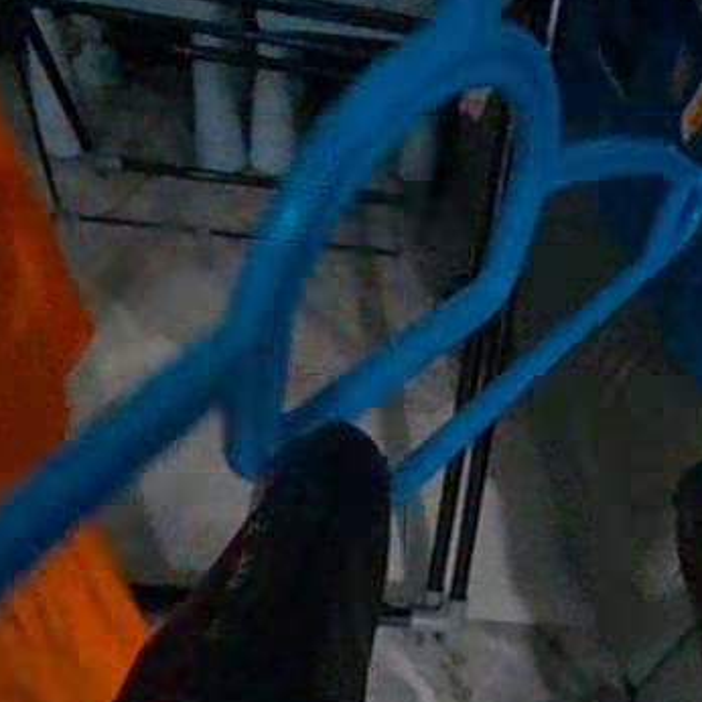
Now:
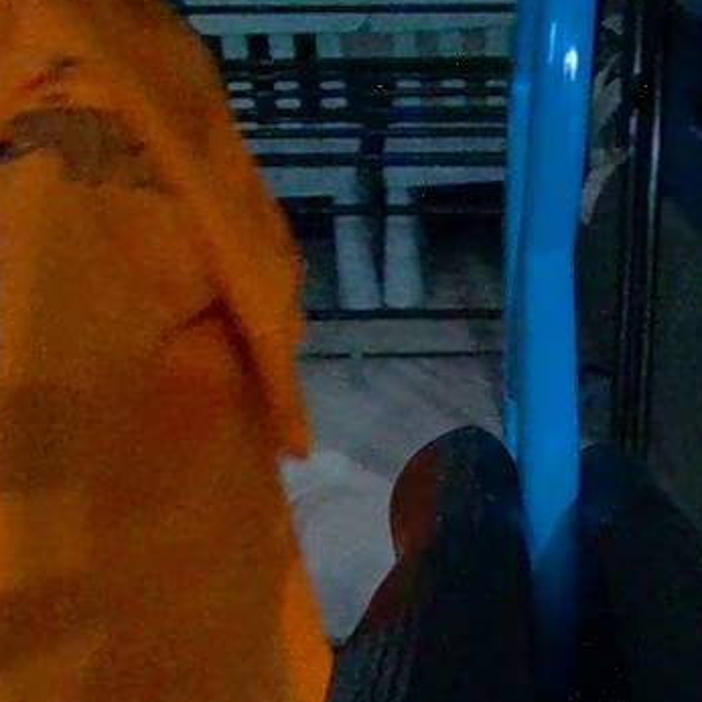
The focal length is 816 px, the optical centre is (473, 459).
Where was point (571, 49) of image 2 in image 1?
moved
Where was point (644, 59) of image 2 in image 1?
out of view
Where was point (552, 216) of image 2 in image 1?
moved
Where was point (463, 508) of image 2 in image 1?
on the gripper
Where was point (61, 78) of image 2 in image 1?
out of view
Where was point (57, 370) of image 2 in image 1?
out of view
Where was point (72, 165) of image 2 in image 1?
out of view
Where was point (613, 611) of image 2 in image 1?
on the gripper
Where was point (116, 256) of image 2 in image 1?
out of view
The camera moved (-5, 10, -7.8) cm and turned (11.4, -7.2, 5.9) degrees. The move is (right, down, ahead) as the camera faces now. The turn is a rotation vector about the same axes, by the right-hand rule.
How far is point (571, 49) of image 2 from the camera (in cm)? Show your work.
In image 1: it moved, so can't triangulate
Estimated depth ≈ 7.7 cm
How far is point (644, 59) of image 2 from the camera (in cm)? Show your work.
In image 1: out of view, so can't triangulate
Estimated depth ≈ 68.0 cm
